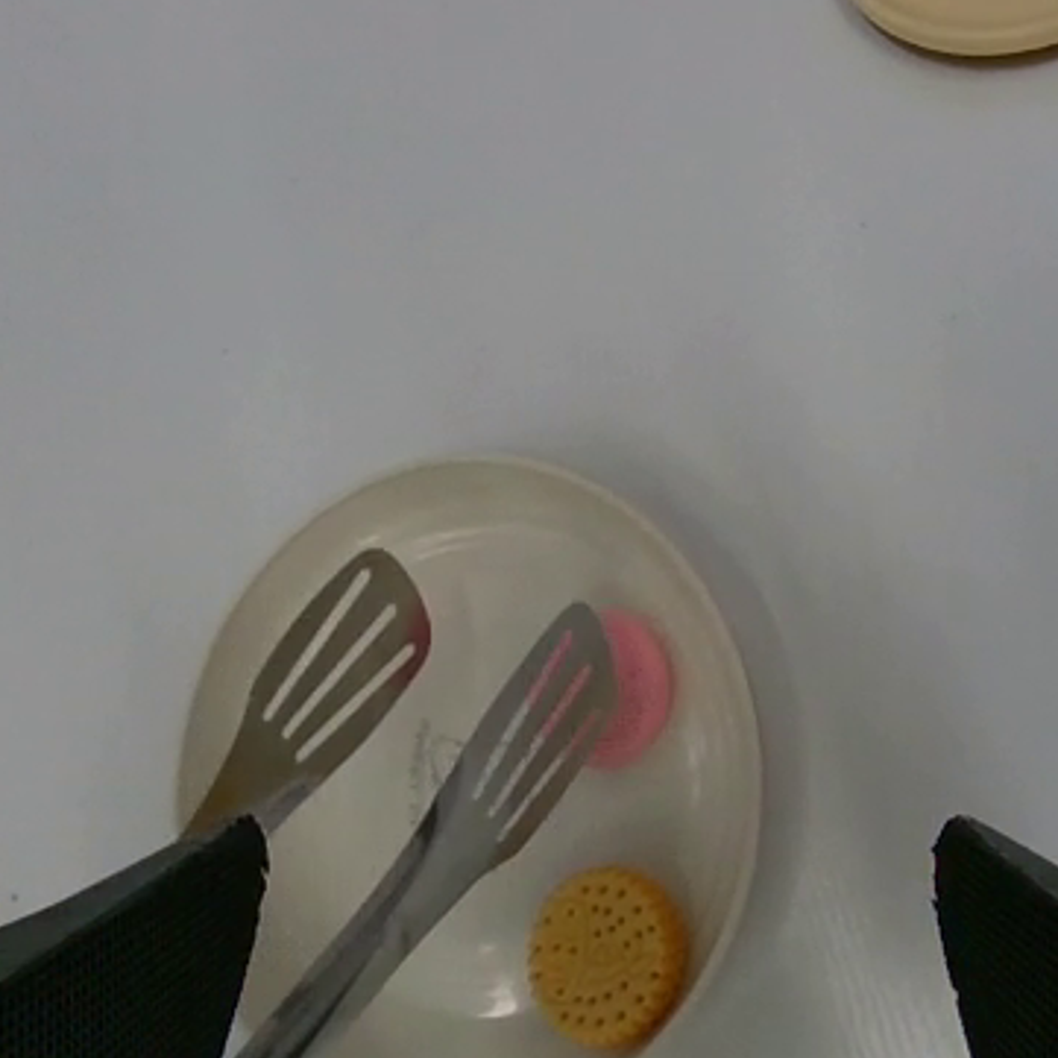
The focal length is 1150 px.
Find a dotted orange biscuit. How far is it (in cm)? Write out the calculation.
Position in the image: (608, 948)
Edges: (608, 868), (608, 1047)
Size in the image = 1047 - 868 = 179 px
Actual size ≈ 4.7 cm
Depth = focal length · actual size / size in the image = 1150 · 4.7 / 179 = 30.2 cm
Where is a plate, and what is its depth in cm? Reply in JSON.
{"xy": [505, 537], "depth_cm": 35.2}
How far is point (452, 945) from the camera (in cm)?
34.5
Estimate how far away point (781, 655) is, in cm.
32.1
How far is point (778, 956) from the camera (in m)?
0.31
